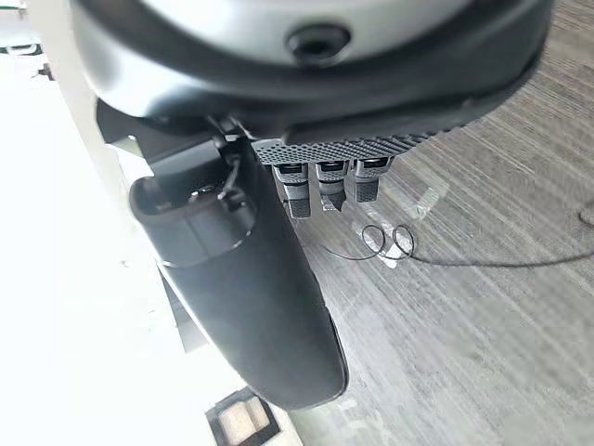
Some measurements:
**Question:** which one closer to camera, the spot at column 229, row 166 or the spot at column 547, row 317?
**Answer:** spot at column 229, row 166

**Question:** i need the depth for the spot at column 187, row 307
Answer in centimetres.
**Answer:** 8.3

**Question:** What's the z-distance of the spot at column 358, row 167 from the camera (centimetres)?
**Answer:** 16.3

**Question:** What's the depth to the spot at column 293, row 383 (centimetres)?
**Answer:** 9.3

